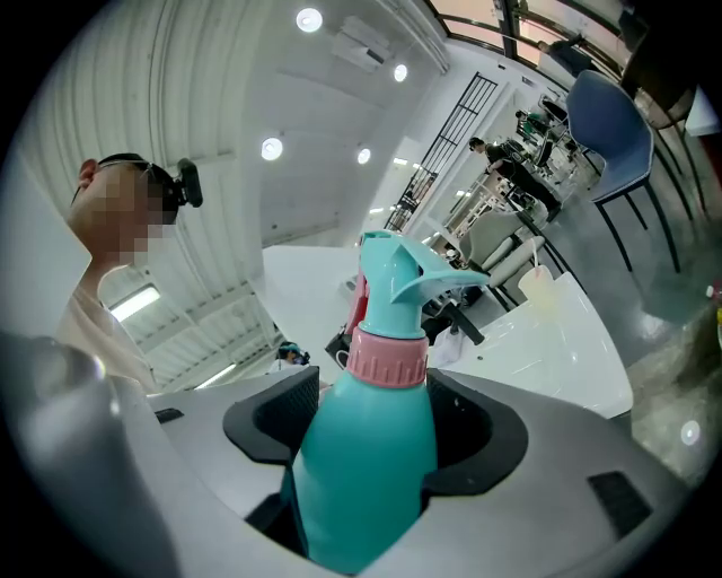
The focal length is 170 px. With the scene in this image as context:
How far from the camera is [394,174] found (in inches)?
256.79

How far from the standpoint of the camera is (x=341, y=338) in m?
2.057

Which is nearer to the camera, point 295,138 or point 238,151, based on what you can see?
point 238,151

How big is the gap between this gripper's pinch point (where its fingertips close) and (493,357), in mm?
473

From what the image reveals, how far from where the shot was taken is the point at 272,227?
5179 millimetres

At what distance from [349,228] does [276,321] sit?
6.678 meters

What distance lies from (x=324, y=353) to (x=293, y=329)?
481 mm

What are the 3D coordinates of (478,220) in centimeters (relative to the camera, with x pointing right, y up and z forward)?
(87.0, 51.7, 114.9)

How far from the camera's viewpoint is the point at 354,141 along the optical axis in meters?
4.637

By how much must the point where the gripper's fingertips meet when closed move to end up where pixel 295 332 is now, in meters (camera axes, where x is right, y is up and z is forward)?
(-0.871, -0.500, 1.837)

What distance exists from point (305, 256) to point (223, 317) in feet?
6.541

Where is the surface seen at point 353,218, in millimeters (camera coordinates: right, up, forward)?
(-623, 3101, 7412)

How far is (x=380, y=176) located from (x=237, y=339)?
277.61 inches

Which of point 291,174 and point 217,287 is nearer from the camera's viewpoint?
point 217,287

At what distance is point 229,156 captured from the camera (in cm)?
95.4

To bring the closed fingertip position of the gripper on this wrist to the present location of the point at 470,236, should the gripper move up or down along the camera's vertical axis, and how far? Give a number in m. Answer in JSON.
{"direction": "up", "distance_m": 0.456}

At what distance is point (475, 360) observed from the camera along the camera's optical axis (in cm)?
45.0

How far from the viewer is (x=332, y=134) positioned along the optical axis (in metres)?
3.975

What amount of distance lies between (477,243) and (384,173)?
6.238 m

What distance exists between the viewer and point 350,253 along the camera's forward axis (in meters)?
4.371

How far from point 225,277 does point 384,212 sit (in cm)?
700.2

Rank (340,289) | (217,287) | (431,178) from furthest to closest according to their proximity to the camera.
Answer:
(431,178), (340,289), (217,287)

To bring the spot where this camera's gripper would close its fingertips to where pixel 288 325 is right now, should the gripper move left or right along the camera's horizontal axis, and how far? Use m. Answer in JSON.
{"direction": "left", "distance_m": 0.962}

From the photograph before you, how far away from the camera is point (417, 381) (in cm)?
7.0

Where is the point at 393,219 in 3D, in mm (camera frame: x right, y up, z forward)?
(1071, 2809, 6810)

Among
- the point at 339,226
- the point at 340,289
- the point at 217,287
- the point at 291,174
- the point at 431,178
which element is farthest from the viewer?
the point at 339,226

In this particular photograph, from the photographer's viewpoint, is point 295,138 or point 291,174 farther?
point 291,174
